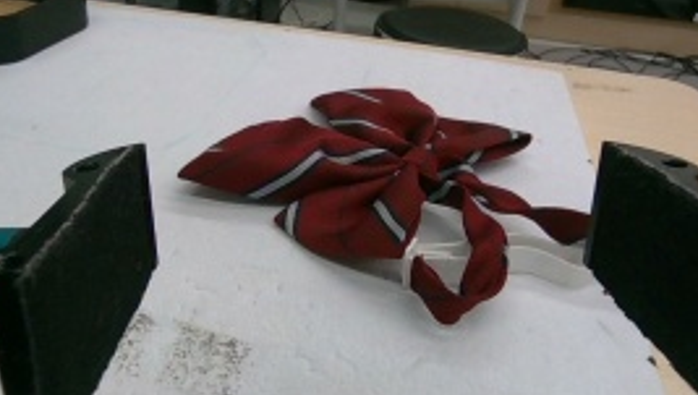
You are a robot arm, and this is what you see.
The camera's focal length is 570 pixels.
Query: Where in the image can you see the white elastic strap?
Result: (547, 262)
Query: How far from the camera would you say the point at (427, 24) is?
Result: 1.189 m
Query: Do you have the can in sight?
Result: no
